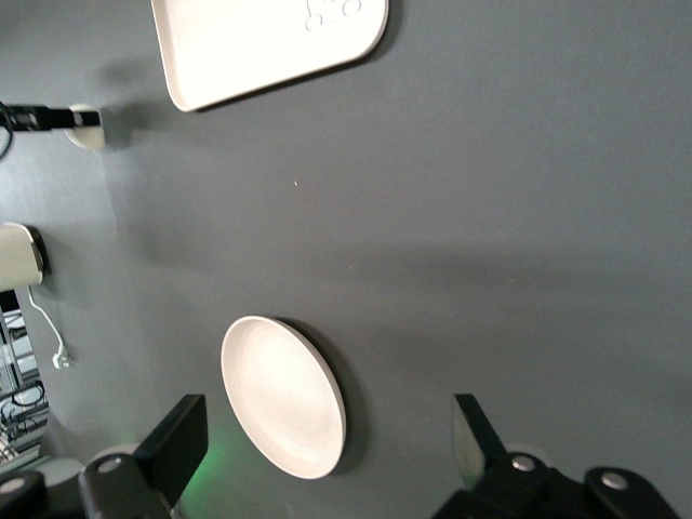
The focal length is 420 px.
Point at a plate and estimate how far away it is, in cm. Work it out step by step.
Position in the image: (283, 394)
Endpoints: (245, 317), (325, 476)
Apparent span = √((325 − 245)² + (476 − 317)²) = 178 px
Actual span ≈ 19.7 cm
Depth = focal length × actual span ÷ apparent span = 420 × 19.7 ÷ 178 = 46.5 cm
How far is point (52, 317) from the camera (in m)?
1.023
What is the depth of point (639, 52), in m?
0.230
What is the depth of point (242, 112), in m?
0.435
